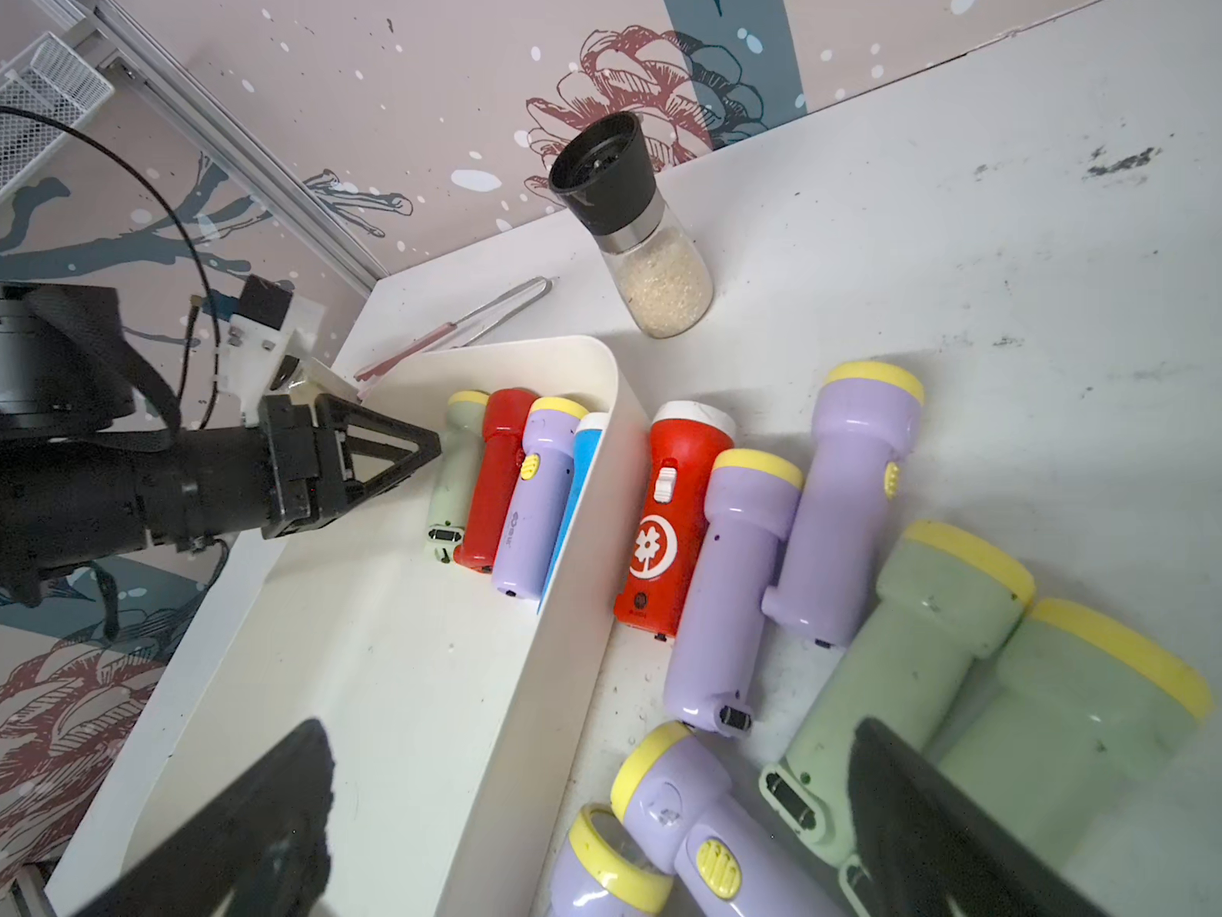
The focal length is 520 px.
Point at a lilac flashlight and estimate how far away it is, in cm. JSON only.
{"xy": [868, 408], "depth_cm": 23.5}
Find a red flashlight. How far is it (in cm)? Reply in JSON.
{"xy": [510, 402], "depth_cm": 37.5}
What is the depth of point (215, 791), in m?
0.331
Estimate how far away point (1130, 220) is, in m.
0.256
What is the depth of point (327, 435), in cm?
29.2
